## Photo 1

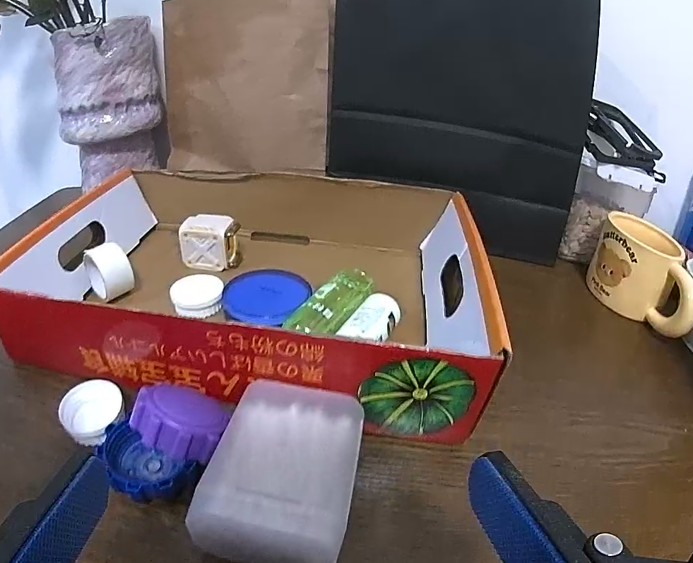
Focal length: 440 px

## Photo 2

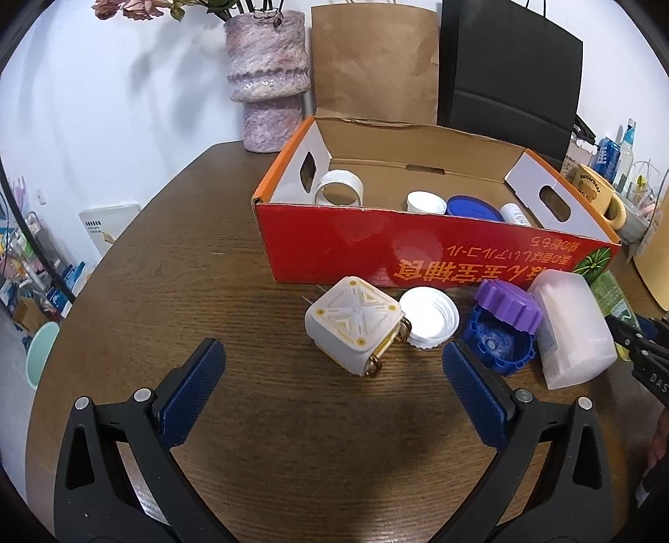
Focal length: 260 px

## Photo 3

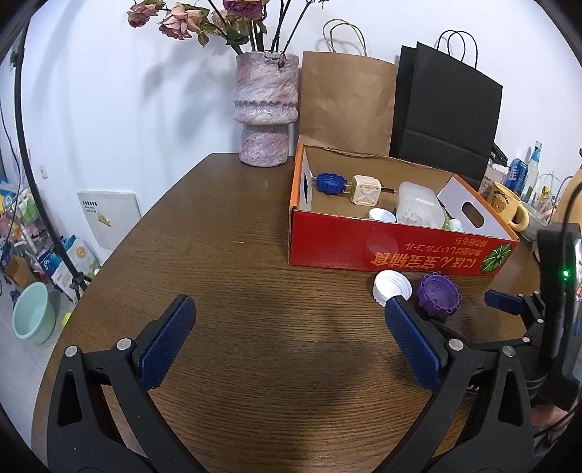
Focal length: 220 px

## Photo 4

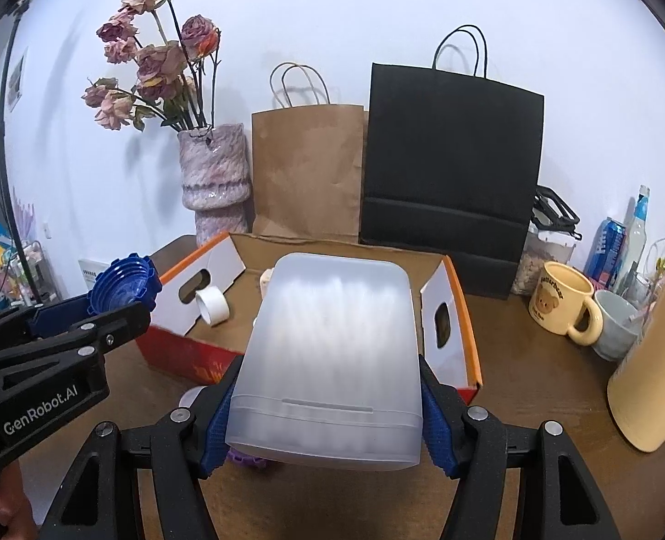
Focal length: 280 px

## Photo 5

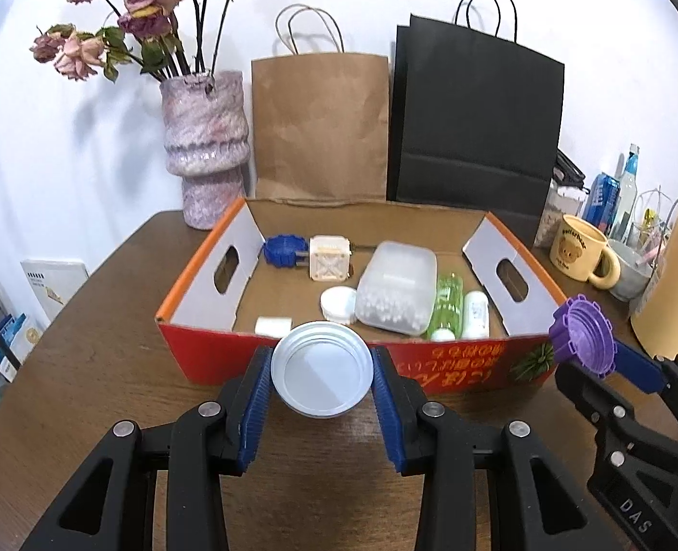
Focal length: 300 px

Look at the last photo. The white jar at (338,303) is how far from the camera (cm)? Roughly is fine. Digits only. 27
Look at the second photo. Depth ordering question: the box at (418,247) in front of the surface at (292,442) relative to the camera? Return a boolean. false
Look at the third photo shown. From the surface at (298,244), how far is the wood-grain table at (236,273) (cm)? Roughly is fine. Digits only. 7
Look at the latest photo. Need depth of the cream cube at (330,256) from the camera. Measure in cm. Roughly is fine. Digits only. 31
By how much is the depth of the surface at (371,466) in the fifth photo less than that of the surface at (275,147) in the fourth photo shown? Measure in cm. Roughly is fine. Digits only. 28
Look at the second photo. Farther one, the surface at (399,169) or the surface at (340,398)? surface at (399,169)
